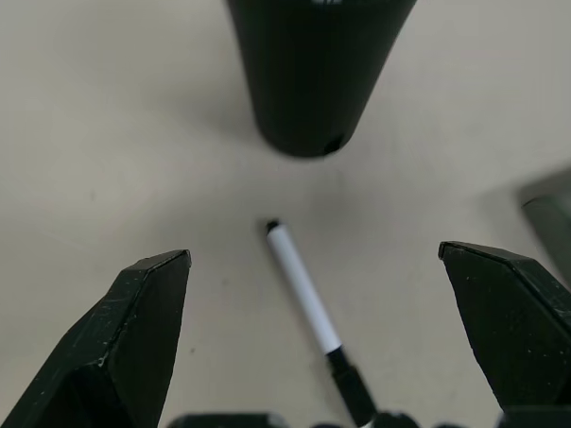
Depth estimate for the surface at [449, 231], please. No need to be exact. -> 8 inches
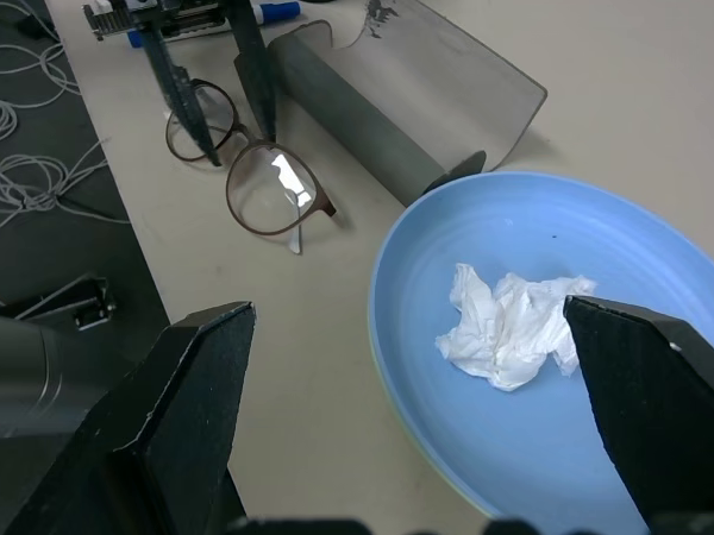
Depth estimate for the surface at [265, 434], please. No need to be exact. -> 8 inches
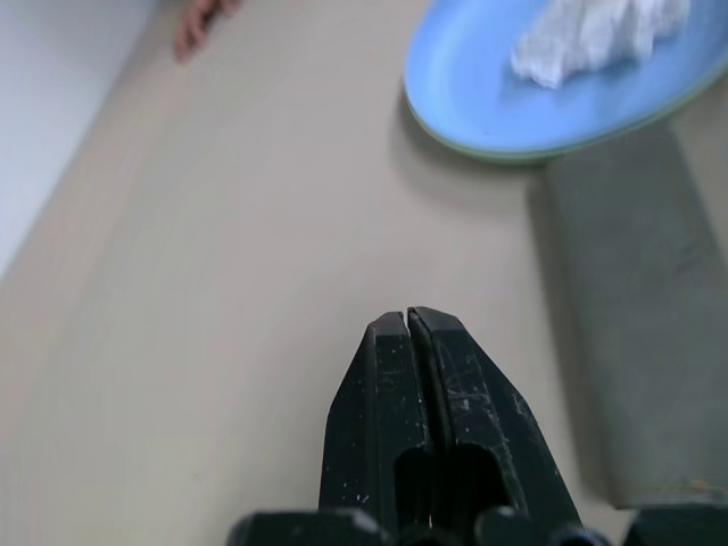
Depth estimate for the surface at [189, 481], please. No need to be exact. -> 10 inches
